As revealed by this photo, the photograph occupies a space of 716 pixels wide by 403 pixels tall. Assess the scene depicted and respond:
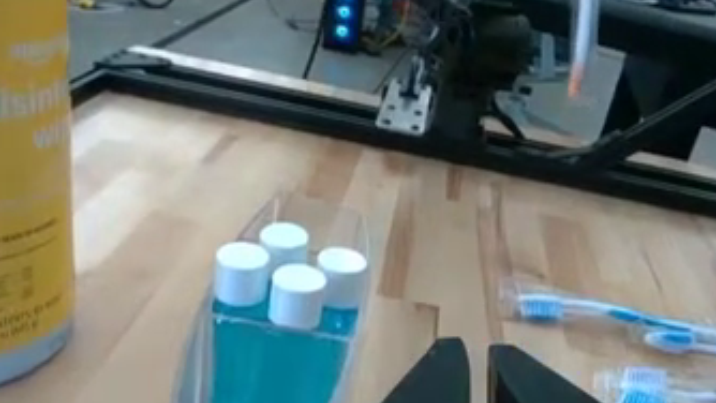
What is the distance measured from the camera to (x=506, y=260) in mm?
554

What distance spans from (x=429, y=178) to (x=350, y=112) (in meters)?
0.139

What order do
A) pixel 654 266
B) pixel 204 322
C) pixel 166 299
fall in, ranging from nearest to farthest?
pixel 204 322 → pixel 166 299 → pixel 654 266

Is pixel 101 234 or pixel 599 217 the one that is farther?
pixel 599 217

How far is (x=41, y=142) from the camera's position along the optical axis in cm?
31.7

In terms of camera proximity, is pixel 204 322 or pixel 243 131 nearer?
pixel 204 322

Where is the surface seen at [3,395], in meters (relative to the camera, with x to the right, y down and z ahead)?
(-0.171, 0.094, 0.343)

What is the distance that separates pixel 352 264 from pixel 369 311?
0.151 m

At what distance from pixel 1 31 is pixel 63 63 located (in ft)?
0.123

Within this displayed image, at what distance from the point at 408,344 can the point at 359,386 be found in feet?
0.187

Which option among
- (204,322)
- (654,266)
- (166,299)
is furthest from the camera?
(654,266)

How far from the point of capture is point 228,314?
0.985 feet

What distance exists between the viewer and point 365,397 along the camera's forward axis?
1.246ft

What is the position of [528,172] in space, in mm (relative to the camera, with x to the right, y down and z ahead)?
(182, -30, 730)

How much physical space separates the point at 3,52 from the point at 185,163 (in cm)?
34.0

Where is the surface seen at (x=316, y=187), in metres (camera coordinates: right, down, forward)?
(-0.036, -0.012, 0.622)

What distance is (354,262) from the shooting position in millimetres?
316

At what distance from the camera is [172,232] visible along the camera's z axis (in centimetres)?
51.2

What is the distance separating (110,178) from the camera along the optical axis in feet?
1.884

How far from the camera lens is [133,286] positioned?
0.445 metres

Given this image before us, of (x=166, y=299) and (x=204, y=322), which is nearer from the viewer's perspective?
(x=204, y=322)

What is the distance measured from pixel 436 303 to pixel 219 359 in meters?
0.209

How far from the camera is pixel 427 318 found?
461mm
